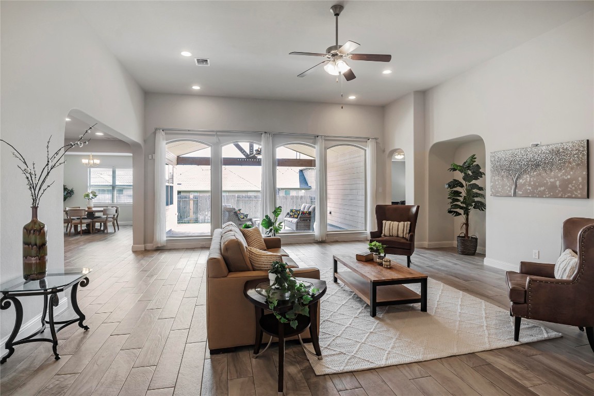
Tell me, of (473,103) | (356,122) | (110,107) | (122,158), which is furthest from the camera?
(122,158)

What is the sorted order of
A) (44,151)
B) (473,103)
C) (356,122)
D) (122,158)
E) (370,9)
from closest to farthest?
(44,151)
(370,9)
(473,103)
(356,122)
(122,158)

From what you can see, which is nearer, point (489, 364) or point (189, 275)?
point (489, 364)

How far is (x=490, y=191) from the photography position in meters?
5.06

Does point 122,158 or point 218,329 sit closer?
point 218,329

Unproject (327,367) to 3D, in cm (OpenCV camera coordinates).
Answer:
(22, 122, 217)

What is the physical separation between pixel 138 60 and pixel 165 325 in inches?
163

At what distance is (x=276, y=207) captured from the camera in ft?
23.3

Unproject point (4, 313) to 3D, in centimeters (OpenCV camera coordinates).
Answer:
(-230, 91, 238)

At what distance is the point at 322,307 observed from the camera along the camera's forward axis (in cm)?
327

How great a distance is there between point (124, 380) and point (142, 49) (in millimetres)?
4323

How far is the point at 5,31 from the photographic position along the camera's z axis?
239cm

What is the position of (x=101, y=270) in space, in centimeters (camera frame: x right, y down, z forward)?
(-311, 115, 480)

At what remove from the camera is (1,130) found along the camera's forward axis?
2338mm

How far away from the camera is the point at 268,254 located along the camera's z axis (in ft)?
8.50

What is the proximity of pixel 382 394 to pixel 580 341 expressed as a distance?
194 centimetres

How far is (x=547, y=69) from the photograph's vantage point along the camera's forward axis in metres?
4.06

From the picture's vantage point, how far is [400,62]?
500 cm

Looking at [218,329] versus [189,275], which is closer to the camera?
[218,329]

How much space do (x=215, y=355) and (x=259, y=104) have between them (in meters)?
5.66

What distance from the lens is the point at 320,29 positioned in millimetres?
3965

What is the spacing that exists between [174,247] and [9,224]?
13.8 ft

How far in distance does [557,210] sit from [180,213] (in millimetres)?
6914
